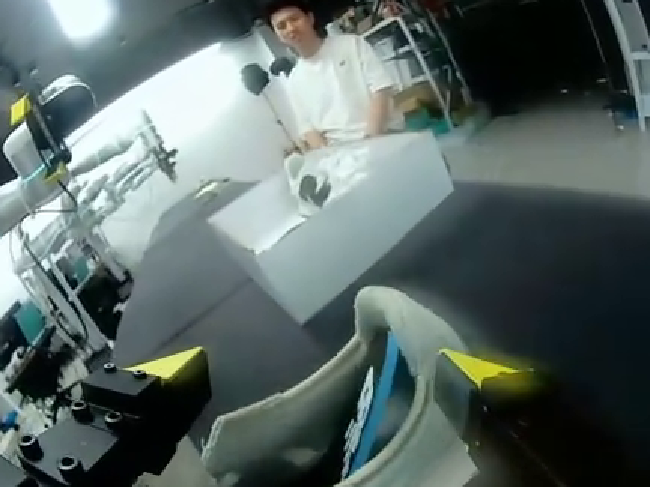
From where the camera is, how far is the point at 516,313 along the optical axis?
0.216m

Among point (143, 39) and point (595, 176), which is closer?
point (595, 176)

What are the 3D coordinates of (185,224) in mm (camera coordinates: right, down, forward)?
(-696, -93, 1486)

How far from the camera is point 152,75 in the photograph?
365.4cm

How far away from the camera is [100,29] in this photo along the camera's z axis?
2.491 m

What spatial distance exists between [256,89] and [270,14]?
3.409 m

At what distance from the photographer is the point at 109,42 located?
9.684 ft

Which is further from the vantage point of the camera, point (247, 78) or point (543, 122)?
point (247, 78)

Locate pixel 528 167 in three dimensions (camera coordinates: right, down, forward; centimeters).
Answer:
(142.6, -52.8, 185.1)

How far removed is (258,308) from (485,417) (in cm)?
39.7

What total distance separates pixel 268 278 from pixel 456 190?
29.6cm

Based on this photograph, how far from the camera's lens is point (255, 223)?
2.176ft

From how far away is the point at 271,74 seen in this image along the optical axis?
167.68 inches

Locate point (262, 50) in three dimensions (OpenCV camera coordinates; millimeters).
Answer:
(-980, -3010, 4243)

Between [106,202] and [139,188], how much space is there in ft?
4.155

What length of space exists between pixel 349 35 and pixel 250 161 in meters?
3.589

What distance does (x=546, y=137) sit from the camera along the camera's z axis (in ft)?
6.665

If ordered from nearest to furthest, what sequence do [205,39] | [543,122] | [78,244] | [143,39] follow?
[543,122]
[78,244]
[143,39]
[205,39]

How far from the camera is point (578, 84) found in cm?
258.7

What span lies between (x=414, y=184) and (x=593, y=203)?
0.754 ft

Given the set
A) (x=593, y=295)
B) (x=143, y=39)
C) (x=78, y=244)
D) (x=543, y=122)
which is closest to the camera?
(x=593, y=295)

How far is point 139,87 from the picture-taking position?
3.600 metres

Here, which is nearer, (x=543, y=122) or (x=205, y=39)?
(x=543, y=122)
